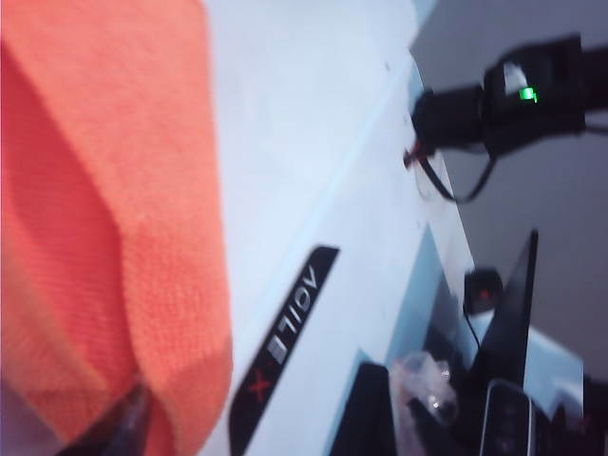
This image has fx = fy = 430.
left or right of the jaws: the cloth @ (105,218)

left

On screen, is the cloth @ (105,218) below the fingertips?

no

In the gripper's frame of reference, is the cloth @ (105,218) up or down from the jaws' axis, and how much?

up: 24 mm

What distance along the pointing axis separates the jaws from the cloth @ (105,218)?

41 mm

